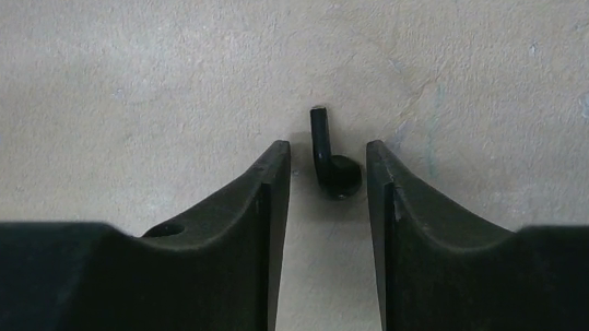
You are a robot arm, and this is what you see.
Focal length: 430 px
* **the black earbud at (338, 170) separation from fingertips:** 0.3 inches
